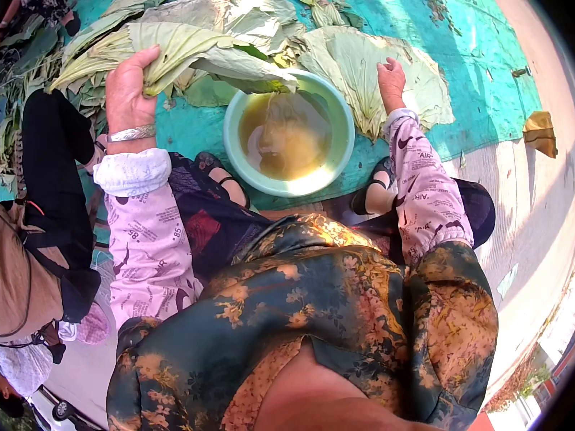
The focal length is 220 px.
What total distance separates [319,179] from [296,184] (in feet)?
0.22

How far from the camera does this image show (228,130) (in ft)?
1.79

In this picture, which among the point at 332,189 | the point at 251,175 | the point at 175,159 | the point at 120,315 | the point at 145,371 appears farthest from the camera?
the point at 332,189

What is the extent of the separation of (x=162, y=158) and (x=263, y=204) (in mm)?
484

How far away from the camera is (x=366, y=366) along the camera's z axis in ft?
0.49

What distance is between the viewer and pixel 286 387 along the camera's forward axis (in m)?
0.15

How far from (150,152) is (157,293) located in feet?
0.55

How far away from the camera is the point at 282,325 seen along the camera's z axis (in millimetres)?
216

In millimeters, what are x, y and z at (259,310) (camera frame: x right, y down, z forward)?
(-29, 104, 226)

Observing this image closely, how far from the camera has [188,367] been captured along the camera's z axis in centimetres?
16.0

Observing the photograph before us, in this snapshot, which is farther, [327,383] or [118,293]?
[118,293]

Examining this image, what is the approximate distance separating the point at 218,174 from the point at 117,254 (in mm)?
423

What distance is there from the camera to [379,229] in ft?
1.29

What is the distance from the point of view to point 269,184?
591mm

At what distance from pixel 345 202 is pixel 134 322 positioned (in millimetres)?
641

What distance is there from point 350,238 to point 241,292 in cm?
20.8

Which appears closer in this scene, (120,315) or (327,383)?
(327,383)

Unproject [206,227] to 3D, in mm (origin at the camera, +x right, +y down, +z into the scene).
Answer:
(-123, 18, 318)

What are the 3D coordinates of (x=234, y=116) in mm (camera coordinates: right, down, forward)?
(-138, -270, 544)

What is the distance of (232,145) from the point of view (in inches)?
22.16

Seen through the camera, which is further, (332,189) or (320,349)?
(332,189)

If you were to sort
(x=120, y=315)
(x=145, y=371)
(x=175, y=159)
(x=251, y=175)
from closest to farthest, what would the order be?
(x=145, y=371) < (x=120, y=315) < (x=175, y=159) < (x=251, y=175)

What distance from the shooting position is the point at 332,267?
0.754 feet
